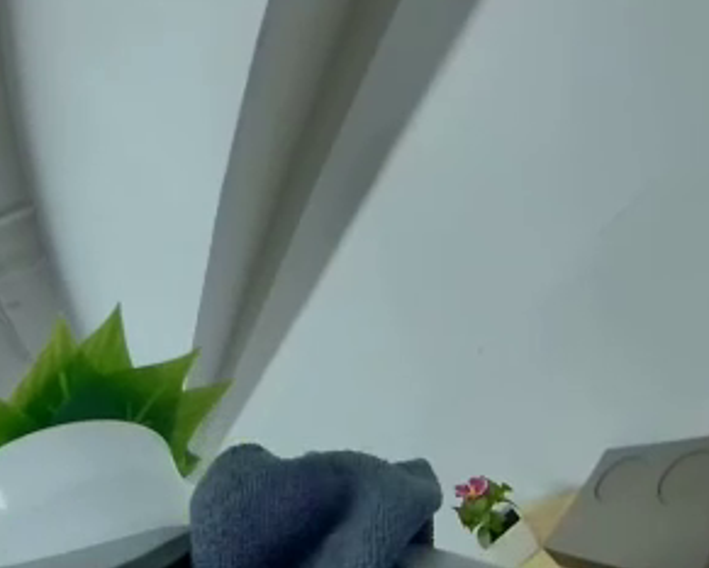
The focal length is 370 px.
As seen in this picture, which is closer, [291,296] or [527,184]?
[527,184]

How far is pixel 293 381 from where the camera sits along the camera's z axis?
0.95 metres

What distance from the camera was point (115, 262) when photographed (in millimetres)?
1030

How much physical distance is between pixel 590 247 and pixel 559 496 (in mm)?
444

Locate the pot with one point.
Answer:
[69,479]

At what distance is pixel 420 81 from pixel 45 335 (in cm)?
341.0

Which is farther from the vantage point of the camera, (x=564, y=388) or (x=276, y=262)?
(x=276, y=262)

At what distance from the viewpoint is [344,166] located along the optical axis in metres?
0.60

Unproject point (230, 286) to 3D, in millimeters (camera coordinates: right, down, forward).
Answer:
(-283, 1, 816)

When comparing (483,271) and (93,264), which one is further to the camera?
(93,264)

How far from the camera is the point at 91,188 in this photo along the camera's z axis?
936 millimetres

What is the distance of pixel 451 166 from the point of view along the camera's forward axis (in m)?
0.51

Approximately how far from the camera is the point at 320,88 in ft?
1.85

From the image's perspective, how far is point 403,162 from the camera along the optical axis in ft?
1.79

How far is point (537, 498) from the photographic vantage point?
608mm

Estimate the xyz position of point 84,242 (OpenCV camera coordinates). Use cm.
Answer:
(-103.9, -20.1, 121.0)

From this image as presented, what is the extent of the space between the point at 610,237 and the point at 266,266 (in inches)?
25.47

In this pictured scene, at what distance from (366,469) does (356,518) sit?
0.01 meters
